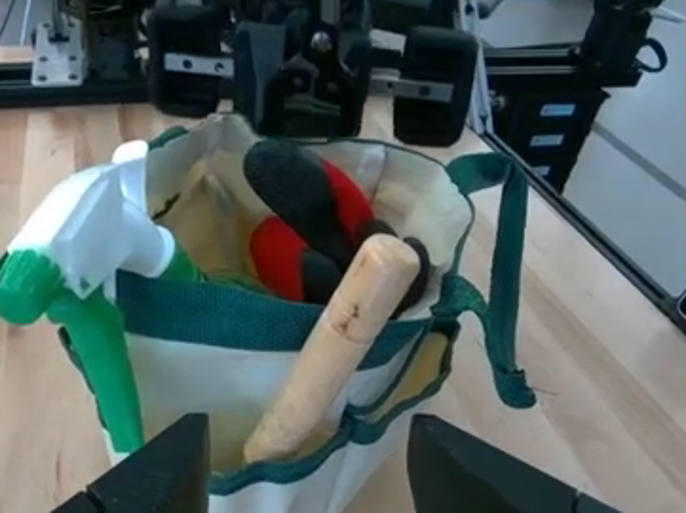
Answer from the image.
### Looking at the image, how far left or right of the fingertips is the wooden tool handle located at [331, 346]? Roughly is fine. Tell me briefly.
Something like 0.01 metres right.

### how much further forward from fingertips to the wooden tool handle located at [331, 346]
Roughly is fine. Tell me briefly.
0.07 metres from the fingertips.

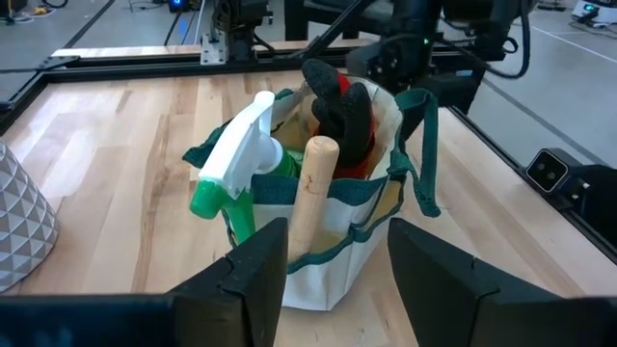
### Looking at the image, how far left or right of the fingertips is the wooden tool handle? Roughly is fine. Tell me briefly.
Something like 0.01 metres left.

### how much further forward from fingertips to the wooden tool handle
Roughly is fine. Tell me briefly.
0.07 metres from the fingertips.

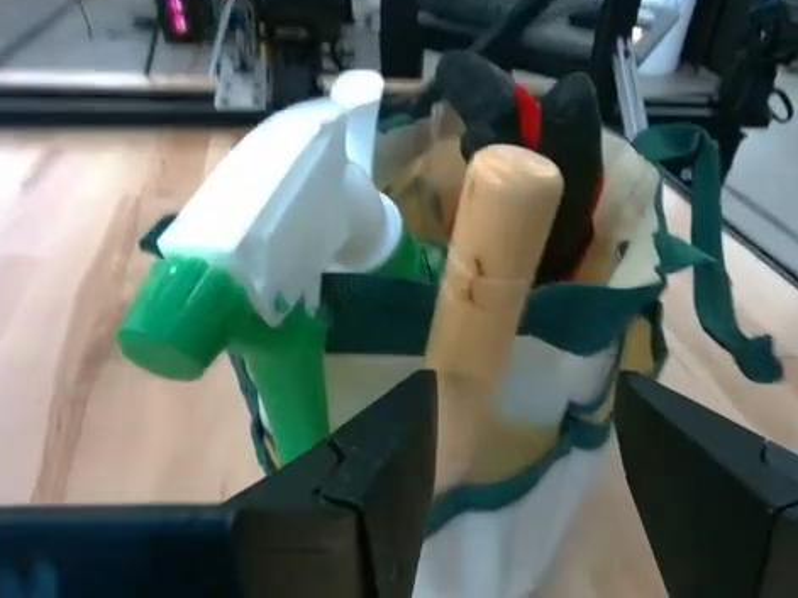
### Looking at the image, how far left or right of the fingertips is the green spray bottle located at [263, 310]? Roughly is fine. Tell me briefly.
Something like 0.05 metres left.

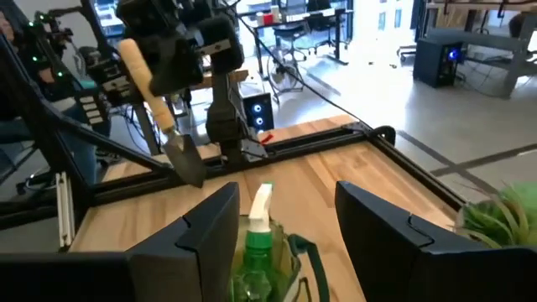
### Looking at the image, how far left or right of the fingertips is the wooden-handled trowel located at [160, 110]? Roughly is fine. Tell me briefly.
Something like 0.12 metres left.

